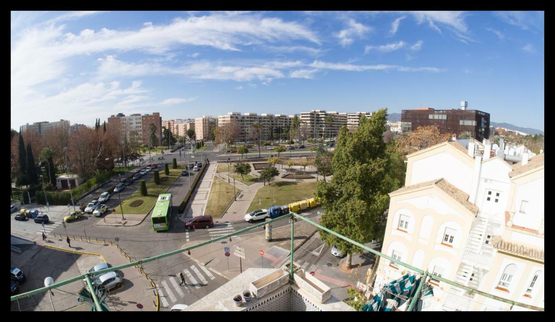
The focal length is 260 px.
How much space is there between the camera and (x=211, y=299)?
7.00 metres

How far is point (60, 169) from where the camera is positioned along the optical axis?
45.7 meters

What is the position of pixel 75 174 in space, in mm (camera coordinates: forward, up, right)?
(39625, -2062, -30540)

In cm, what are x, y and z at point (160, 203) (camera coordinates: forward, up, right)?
(2584, -421, -1151)

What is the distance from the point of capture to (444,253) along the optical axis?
527 inches

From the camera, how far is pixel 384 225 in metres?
17.9

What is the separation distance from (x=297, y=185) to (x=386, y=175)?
2258 centimetres

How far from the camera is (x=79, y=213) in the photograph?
27.3 metres

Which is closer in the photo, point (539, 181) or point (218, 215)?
point (539, 181)

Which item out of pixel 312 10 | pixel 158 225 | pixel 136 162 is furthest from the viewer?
pixel 136 162

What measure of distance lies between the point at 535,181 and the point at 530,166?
0.80 meters

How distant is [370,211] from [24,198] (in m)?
39.5

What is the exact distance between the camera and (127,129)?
64.5m

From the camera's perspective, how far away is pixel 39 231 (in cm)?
2447

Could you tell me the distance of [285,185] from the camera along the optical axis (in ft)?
127

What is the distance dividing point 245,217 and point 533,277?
20.5 m

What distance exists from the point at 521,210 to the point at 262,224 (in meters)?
11.8

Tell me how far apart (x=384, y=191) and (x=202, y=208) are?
2046cm

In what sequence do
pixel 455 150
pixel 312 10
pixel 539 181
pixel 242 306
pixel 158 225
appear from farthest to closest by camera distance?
pixel 158 225, pixel 455 150, pixel 539 181, pixel 242 306, pixel 312 10

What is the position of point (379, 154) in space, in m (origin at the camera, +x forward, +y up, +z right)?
(16.03, 0.38, 6.21)

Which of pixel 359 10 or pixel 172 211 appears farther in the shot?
pixel 172 211

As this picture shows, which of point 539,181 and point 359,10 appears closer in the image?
point 359,10

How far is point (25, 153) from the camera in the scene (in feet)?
128
